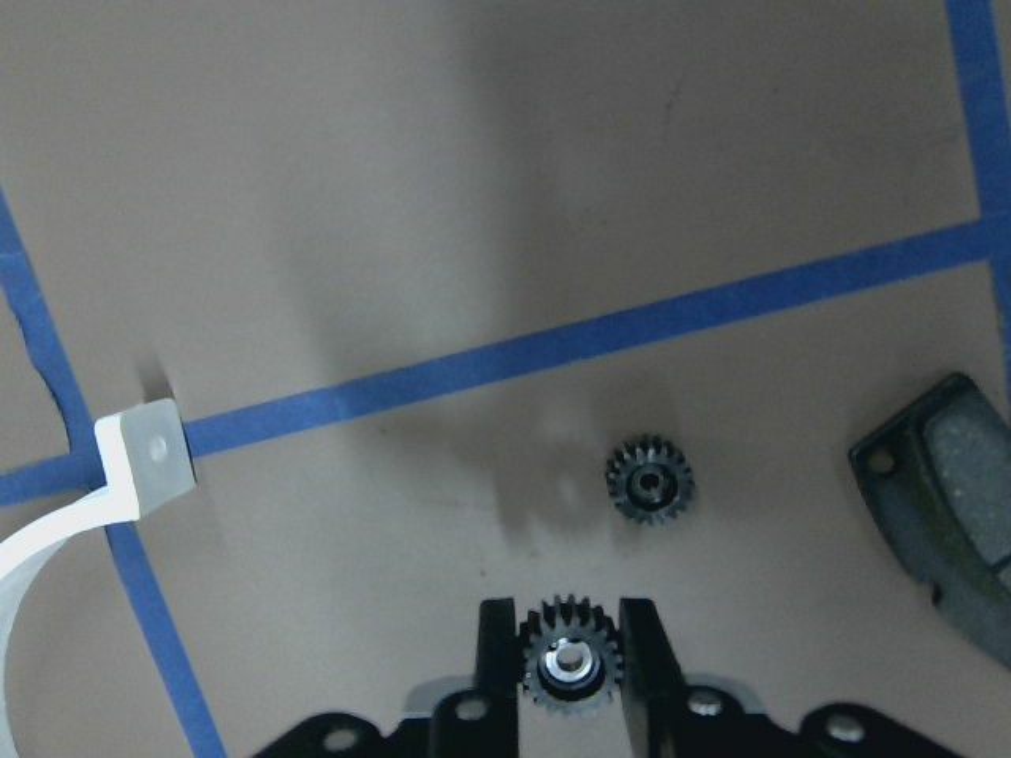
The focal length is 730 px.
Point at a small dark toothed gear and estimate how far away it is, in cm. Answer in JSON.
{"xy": [571, 640], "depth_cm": 14.2}
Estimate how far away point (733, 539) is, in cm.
19.6
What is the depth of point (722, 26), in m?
0.170
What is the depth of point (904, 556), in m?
0.190
